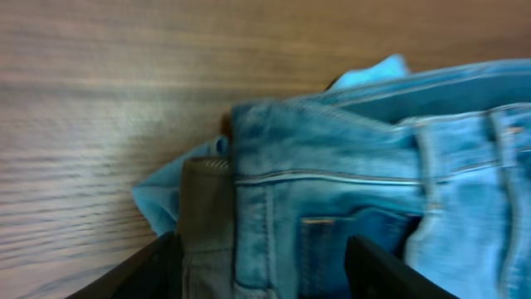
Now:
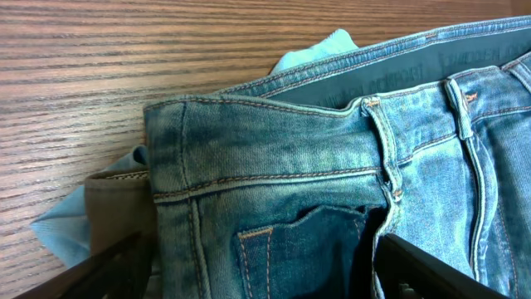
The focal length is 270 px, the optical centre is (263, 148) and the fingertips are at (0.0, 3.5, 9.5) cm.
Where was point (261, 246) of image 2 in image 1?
[319, 234]
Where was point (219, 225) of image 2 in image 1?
[287, 208]
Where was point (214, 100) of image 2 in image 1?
[291, 105]
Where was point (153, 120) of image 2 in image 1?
[241, 117]
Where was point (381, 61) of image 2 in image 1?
[431, 88]
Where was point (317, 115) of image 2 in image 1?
[372, 128]
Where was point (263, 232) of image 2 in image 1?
[321, 222]
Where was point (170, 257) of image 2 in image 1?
[245, 227]
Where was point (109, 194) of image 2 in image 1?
[200, 174]
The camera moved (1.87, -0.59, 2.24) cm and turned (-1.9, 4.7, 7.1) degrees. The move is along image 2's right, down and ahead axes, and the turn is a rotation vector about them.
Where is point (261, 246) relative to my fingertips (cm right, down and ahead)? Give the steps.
Same point in image 1: (319, 234)
Lens distortion: small
Corrected for the turn = (319, 234) rotated by (1.9, -4.7, -7.1) degrees = (305, 217)
Parallax in x = 305 − 261 = 44 px
Pixels from centre = 305 − 263 = 42 px
Depth = (focal length × move right − pixels from centre × move ahead) ÷ parallax = (270 × 1.87 − 42 × 2.24) ÷ 44 = (504.9 − 94.08) ÷ 44 = 410.82 ÷ 44 = 9.3 cm
Right of the camera = (x − centre x) × depth ÷ focal length = (261 − 263) × 9.3 ÷ 270 = -0.1 cm
Down from the camera = (y − centre y) × depth ÷ focal length = (246 − 148) × 9.3 ÷ 270 = 3.4 cm
Offset = (right, down, depth) − fingertips = (-0.1, 3.4, 9.3) − (0.0, 3.5, 9.5) = (-0.1, -0.1, -0.2) cm
Between the fingers? yes
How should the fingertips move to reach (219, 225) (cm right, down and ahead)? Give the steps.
Same point in image 1: (287, 208)
Lens distortion: small
Corrected for the turn = (287, 208) rotated by (1.9, -4.7, -7.1) degrees = (271, 196)
Parallax in x = 271 − 219 = 52 px
Pixels from centre = 271 − 263 = 8 px
Depth = (focal length × move right − pixels from centre × move ahead) ÷ parallax = (270 × 1.87 − 8 × 2.24) ÷ 52 = (504.9 − 17.92) ÷ 52 = 486.98 ÷ 52 = 9.4 cm
Right of the camera = (x − centre x) × depth ÷ focal length = (219 − 263) × 9.4 ÷ 270 = -1.5 cm
Down from the camera = (y − centre y) × depth ÷ focal length = (225 − 148) × 9.4 ÷ 270 = 2.7 cm
Offset = (right, down, depth) − fingertips = (-1.5, 2.7, 9.4) − (0.0, 3.5, 9.5) = (-1.5, -0.8, -0.1) cm
Between the fingers? yes
